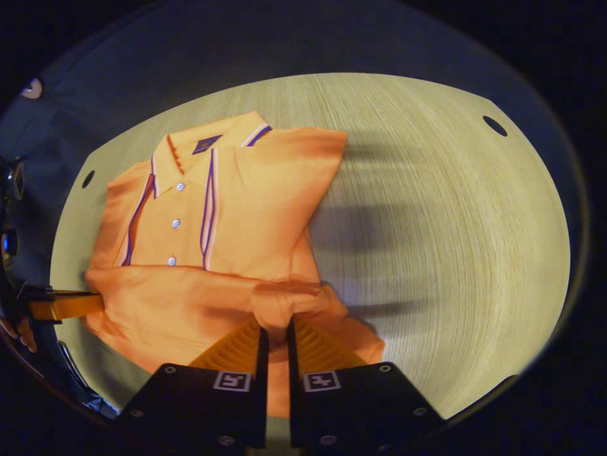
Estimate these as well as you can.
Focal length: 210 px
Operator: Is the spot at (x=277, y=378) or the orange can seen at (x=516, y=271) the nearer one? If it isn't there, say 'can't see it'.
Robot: can't see it
Operator: Find the shirt. Give the pixel, then the depth in cm. If it isn't there, say 'can't see it'.
Robot: (x=219, y=213), 16 cm
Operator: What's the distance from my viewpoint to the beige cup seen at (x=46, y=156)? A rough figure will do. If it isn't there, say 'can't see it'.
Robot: can't see it
